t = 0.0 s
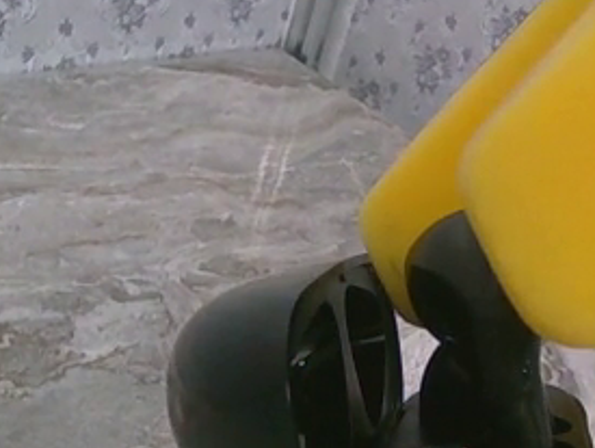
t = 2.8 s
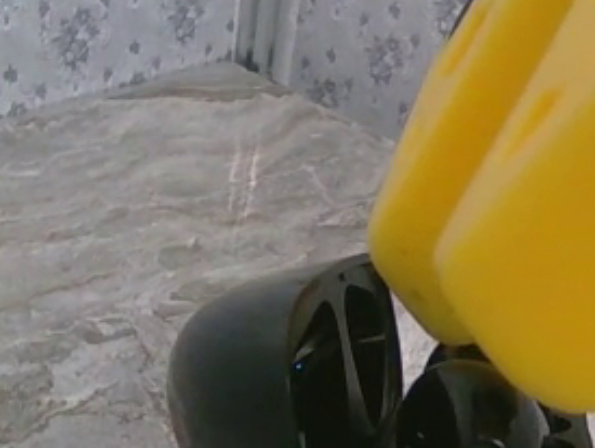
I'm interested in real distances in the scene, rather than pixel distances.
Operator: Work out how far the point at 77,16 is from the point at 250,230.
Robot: 0.250 metres.
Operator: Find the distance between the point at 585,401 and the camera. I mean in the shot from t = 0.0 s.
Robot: 0.471 metres.
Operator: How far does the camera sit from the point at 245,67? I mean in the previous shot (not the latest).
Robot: 0.737 metres.
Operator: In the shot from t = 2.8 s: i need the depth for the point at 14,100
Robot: 0.689 metres.
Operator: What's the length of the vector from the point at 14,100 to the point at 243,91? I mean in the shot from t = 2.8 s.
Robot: 0.177 metres.
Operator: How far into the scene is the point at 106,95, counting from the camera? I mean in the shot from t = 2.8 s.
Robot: 0.710 metres.
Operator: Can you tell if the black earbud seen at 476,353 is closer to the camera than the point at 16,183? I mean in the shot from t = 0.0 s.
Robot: Yes.
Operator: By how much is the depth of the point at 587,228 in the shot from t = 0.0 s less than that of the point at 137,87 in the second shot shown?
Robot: 0.680 metres.
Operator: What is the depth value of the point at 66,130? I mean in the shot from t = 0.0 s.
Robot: 0.574 metres.
